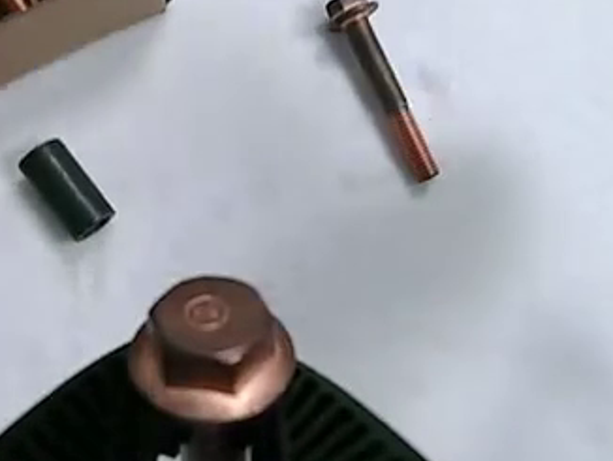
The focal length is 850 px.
[request] hey which is further back, point column 243, row 433 or point column 576, row 452
Options: point column 576, row 452 | point column 243, row 433
[reply] point column 576, row 452
[request] Tell me how far into the scene point column 542, row 350 sits, measured from the camera.
Options: 0.864 meters | 0.306 meters | 0.514 meters | 1.452 meters
[reply] 0.306 meters
[request] How far from point column 224, row 93 is point column 576, row 452?
Options: 0.088 meters | 0.174 meters | 0.045 meters | 0.023 meters
[reply] 0.174 meters
[request] If I'm looking through this camera, how far away is point column 331, row 307?
Options: 0.104 meters | 0.147 meters | 0.296 meters | 0.209 meters
[reply] 0.296 meters
[request] Need depth of point column 211, row 8 from the camera.
Options: 0.299 meters | 0.197 meters
[reply] 0.299 meters
[request] Give me the depth of point column 121, row 392.
Options: 0.114 meters | 0.055 meters
[reply] 0.114 meters
[request] How far away does point column 224, row 93 sit from the point where this was shot?
Options: 0.144 meters | 0.297 meters | 0.612 meters
[reply] 0.297 meters
